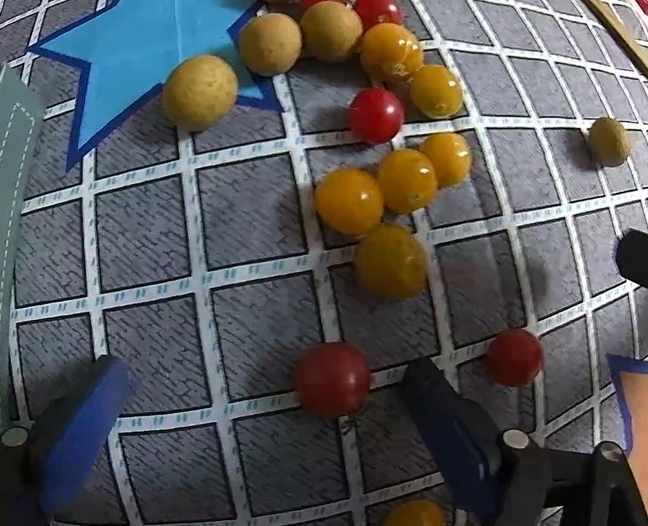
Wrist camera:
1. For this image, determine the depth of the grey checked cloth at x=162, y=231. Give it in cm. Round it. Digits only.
11
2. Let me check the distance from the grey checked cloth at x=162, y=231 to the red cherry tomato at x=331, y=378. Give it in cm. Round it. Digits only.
7
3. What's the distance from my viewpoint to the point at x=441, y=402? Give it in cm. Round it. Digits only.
8
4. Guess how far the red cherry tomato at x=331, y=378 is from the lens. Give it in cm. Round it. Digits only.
10
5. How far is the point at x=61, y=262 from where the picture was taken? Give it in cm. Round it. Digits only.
10
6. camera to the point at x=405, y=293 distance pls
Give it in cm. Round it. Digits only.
11
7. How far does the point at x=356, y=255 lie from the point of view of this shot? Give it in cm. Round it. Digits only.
11
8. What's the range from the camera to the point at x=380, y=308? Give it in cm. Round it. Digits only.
12
